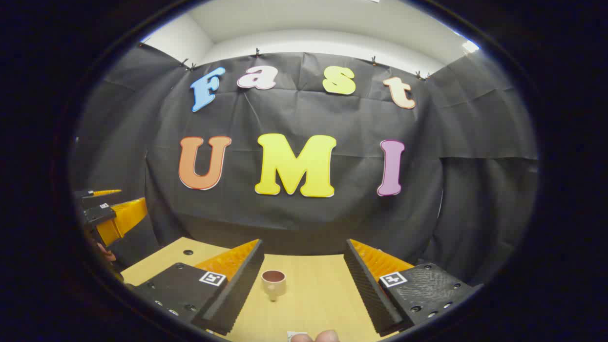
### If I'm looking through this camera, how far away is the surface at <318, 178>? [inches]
27.1 inches

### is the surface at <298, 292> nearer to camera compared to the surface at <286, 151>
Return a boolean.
true

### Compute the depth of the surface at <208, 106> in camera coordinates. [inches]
27.7 inches

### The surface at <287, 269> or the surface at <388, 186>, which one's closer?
the surface at <287, 269>

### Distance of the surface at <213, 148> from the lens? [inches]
26.8 inches

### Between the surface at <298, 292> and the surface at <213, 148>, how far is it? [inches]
31.2 inches

